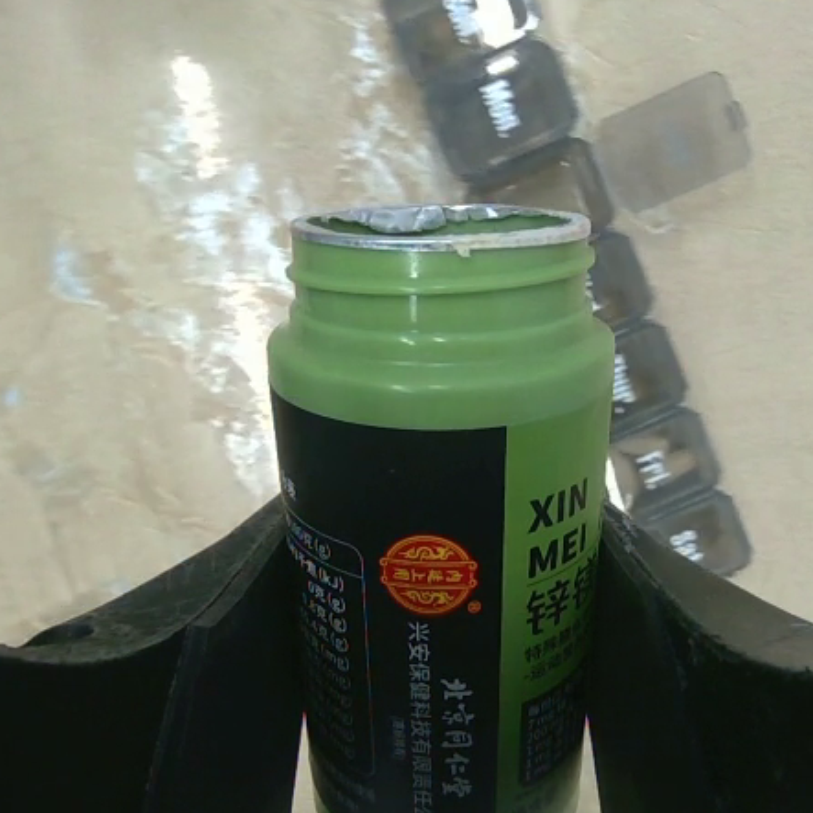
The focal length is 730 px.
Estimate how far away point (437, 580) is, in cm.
9.3
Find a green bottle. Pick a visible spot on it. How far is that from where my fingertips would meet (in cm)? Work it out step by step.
Where the fingertips would meet: pixel (446, 500), depth ≈ 14.9 cm
Green bottle: pixel (441, 355), depth ≈ 8.5 cm
Ahead = object depth - fingertip depth = 8.5 - 14.9 = -6.4 cm
Right of the fingertips ≈ 0.0 cm
Down from the fingertips ≈ -2.5 cm
Straight-line distance = √(ahead² + right² + down²) = √((-6.4)² + 0.0² + (-2.5)²) = 6.9 cm
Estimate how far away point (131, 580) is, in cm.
25.4
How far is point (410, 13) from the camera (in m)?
0.199
